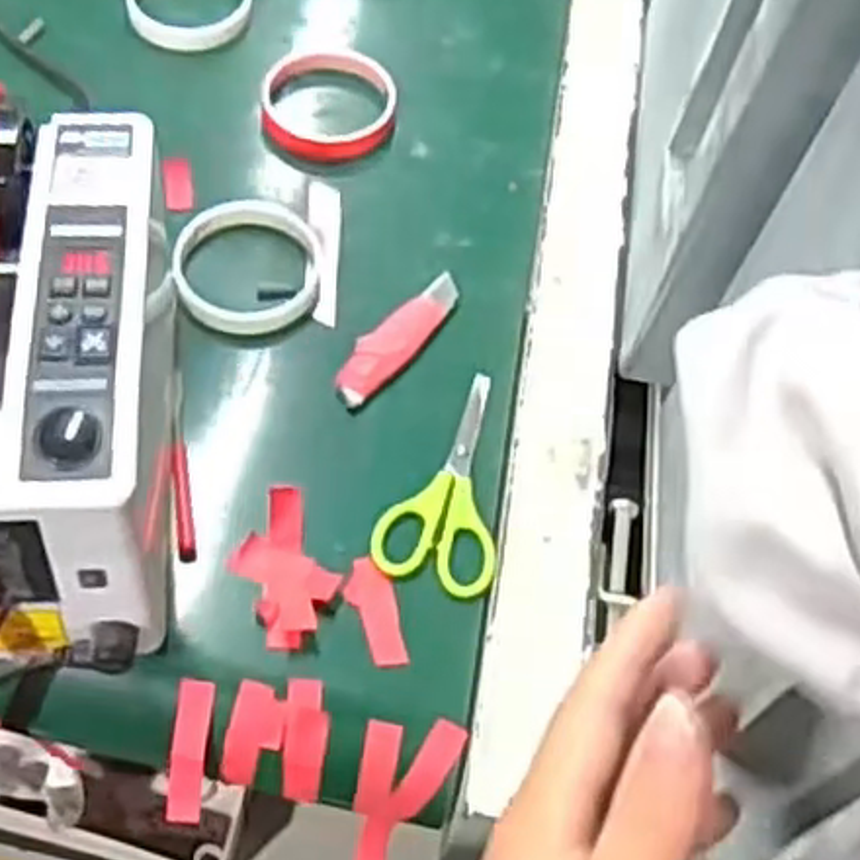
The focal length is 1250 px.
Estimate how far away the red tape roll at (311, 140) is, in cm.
78.4
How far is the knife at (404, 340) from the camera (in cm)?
68.9
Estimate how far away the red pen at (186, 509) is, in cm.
63.0
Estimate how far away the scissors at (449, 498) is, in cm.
64.2
